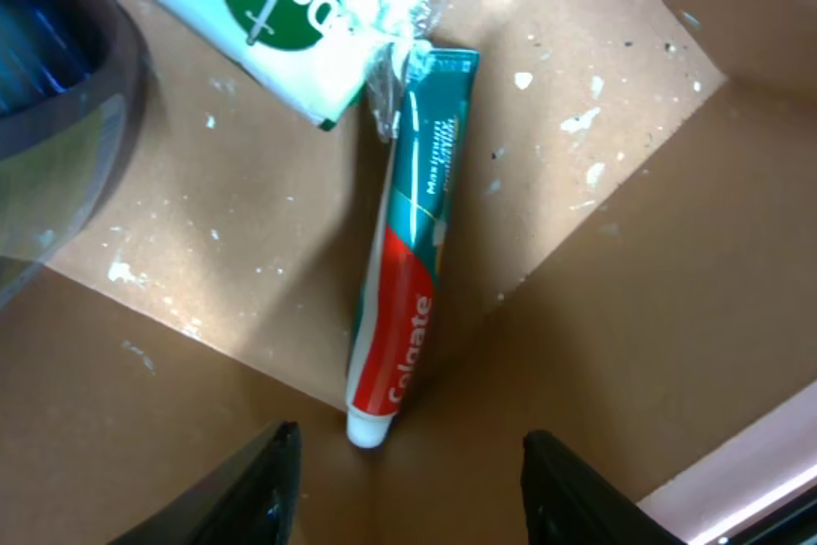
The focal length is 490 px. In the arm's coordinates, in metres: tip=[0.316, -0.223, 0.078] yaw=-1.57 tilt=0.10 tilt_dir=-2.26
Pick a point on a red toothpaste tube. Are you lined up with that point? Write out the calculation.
Red toothpaste tube: pixel (415, 212)
Spot straight below the gripper: (391, 284)
Offset right in the image ≈ 0.007 m
Offset up in the image ≈ 0.023 m
Image right, in the arm's axes = (cos(yaw), sin(yaw)) = (cos(-1.57), sin(-1.57)) = (0.001, -1.000)
Image up, in the arm's axes = (-sin(yaw), cos(yaw)) = (1.000, 0.001)
Move = offset right × image right + offset up × image up = 0.007 × (0.001, -1.000) + 0.023 × (1.000, 0.001) = (0.023, -0.007) m
New position = tip + move = (0.316, -0.223) + (0.023, -0.007) = (0.339, -0.230) m
Distance to move = √(0.023² + (-0.007)²) = 0.024 m
Lined up (within 0.02 m)? 0.024 ≥ 0.02, so no
